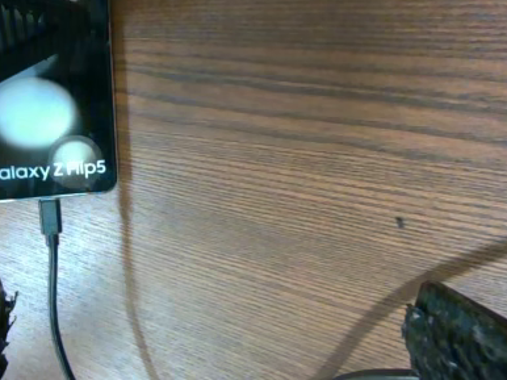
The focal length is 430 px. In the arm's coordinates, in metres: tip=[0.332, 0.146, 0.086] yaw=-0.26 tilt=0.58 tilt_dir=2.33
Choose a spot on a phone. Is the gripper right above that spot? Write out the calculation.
Phone: at (40, 121)
Spot straight below the gripper: (328, 196)
Error right in the image: about -0.150 m
Error up in the image: about 0.025 m
Image right, in the arm's axes = (cos(yaw), sin(yaw)) = (cos(-0.26), sin(-0.26)) = (0.966, -0.257)
Image up, in the arm's axes = (-sin(yaw), cos(yaw)) = (0.257, 0.966)
Move = error right * image right + error up * image up = -0.150 * (0.966, -0.257) + 0.025 * (0.257, 0.966) = (-0.138, 0.063) m
New position = tip + move = (0.332, 0.146) + (-0.138, 0.063) = (0.194, 0.209) m
Length of the move = sqrt((-0.138)^2 + 0.063^2) = 0.152 m
Lined up (within 0.02 m)? 0.152 >= 0.02, so no
